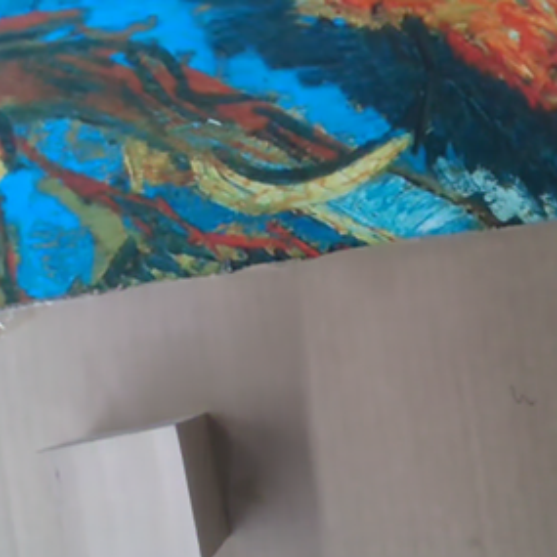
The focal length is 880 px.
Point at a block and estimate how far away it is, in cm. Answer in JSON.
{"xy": [139, 503], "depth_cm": 35.8}
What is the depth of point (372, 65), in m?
0.419
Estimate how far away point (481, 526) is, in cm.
41.6
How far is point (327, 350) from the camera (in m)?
0.417
